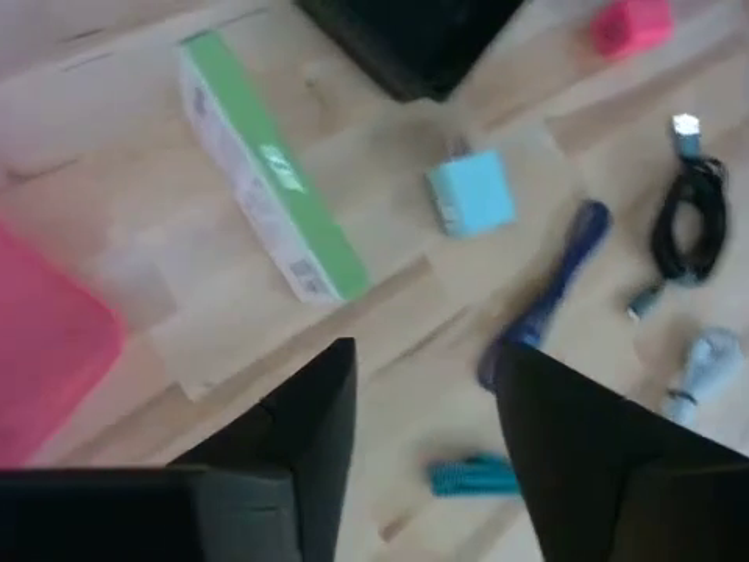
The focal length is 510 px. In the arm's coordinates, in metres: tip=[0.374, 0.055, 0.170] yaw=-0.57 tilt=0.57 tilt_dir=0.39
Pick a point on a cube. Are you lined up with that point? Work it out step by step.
Cube: at (468, 197)
Spot straight below the gripper: (293, 339)
Error right in the picture ≈ 0.094 m
Error up in the picture ≈ 0.080 m
Picture right, in the arm's axes = (cos(yaw), sin(yaw)) = (cos(-0.57), sin(-0.57)) = (0.842, -0.540)
Picture up, in the arm's axes = (-sin(yaw), cos(yaw)) = (0.540, 0.842)
Move = error right × picture right + error up × picture up = 0.094 × (0.842, -0.540) + 0.080 × (0.540, 0.842) = (0.122, 0.017) m
New position = tip + move = (0.374, 0.055) + (0.122, 0.017) = (0.496, 0.072) m
Distance to move = √(0.122² + 0.017²) = 0.123 m
Lined up (within 0.02 m)? 0.123 ≥ 0.02, so no
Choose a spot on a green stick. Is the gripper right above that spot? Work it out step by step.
Green stick: at (273, 186)
Spot straight below the gripper: (293, 339)
Error right in the picture ≈ -0.024 m
Error up in the picture ≈ 0.060 m
Picture right, in the arm's axes = (cos(yaw), sin(yaw)) = (cos(-0.57), sin(-0.57)) = (0.842, -0.540)
Picture up, in the arm's axes = (-sin(yaw), cos(yaw)) = (0.540, 0.842)
Move = error right × picture right + error up × picture up = -0.024 × (0.842, -0.540) + 0.060 × (0.540, 0.842) = (0.012, 0.063) m
New position = tip + move = (0.374, 0.055) + (0.012, 0.063) = (0.386, 0.118) m
Distance to move = √(0.012² + 0.063²) = 0.064 m
Lined up (within 0.02 m)? 0.064 ≥ 0.02, so no
